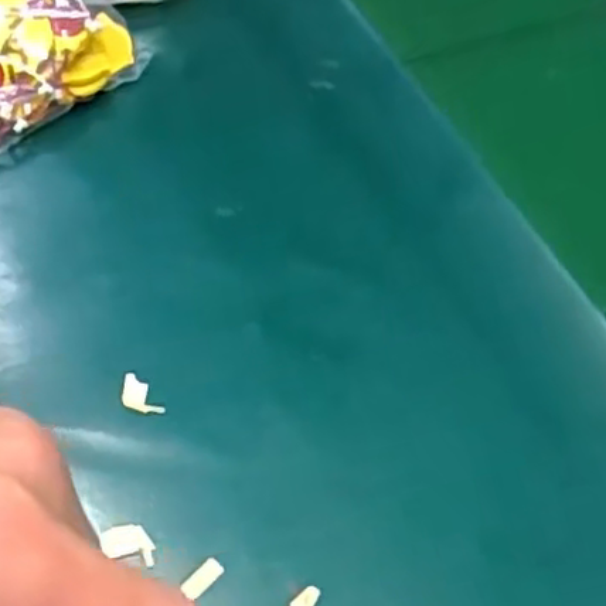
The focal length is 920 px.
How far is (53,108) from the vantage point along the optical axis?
0.356 meters

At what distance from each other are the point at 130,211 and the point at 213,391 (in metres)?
0.084

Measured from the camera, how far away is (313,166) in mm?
356

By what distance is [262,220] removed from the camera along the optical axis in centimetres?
34.1

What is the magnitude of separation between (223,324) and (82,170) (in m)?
0.095

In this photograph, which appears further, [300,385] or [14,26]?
[14,26]

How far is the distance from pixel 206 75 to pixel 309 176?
0.075 m

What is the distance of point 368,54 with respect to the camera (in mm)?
388

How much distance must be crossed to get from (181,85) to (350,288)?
12.6 centimetres

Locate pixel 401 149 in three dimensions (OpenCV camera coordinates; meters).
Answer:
(0.036, -0.058, 0.360)

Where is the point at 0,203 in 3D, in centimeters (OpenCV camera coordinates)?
(-11.6, -3.8, 34.1)

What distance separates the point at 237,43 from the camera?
1.316 feet

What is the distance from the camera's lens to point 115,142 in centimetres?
36.6

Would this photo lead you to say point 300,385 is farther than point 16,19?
No

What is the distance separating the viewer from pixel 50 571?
0.544 ft

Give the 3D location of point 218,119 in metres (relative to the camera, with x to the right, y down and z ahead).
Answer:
(-0.035, -0.074, 0.374)

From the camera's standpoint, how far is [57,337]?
306 millimetres

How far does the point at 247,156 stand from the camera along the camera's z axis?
1.182 feet

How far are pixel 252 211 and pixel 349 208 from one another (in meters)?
0.035

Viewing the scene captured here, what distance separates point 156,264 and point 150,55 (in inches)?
4.25
